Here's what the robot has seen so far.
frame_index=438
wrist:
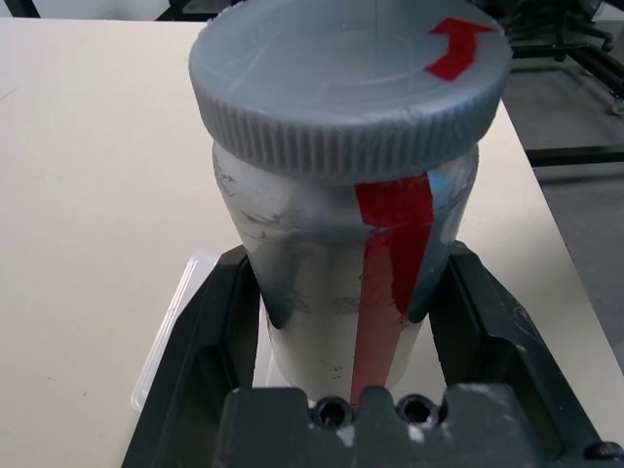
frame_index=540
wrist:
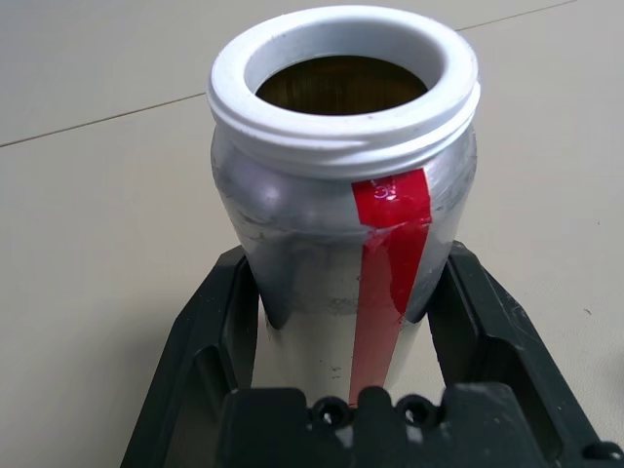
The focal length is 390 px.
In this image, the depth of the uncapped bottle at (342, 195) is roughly 6 cm.
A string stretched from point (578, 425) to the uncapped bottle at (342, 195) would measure 5 cm.
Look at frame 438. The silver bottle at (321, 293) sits 9 cm from the camera.
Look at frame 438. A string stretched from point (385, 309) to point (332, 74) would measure 6 cm.
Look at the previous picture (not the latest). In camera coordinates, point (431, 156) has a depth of 6 cm.
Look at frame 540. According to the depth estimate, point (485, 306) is 8 cm from the camera.
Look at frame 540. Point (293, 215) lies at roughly 6 cm from the camera.
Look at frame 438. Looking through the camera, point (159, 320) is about 22 cm away.
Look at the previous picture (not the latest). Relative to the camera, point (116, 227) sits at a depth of 27 cm.
